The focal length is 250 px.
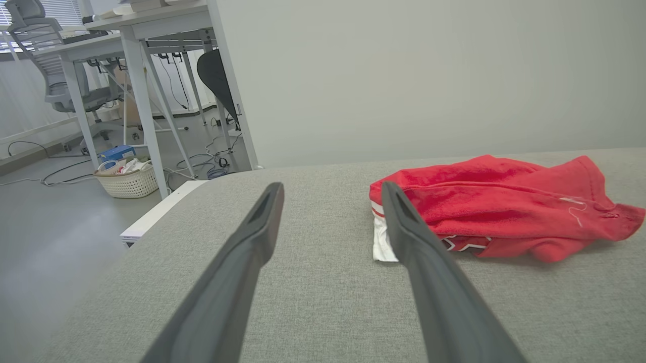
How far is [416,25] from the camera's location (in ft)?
1.826

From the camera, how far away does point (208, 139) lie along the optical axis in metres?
2.058

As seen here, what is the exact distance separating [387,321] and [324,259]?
3.59 inches

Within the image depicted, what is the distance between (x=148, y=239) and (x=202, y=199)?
0.354ft

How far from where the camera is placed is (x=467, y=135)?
66.0 cm

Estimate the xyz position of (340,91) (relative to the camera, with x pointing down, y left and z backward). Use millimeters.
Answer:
(-224, -51, -664)

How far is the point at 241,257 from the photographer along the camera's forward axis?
70 millimetres

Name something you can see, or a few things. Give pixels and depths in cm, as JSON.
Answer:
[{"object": "garment", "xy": [504, 206], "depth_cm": 23.2}, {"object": "wicker basket", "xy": [128, 179], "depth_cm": 118.5}]

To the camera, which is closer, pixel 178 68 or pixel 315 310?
pixel 315 310

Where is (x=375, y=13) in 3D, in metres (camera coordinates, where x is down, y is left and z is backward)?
(-0.371, -0.124, -0.560)

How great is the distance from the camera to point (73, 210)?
121.9 cm

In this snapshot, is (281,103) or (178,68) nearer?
(281,103)

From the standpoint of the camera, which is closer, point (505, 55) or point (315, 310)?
point (315, 310)

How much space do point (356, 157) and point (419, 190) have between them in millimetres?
509

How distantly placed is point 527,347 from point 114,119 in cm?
301.4

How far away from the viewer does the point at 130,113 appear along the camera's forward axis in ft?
6.991

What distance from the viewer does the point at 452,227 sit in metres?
0.238

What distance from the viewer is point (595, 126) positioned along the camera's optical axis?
0.588 m
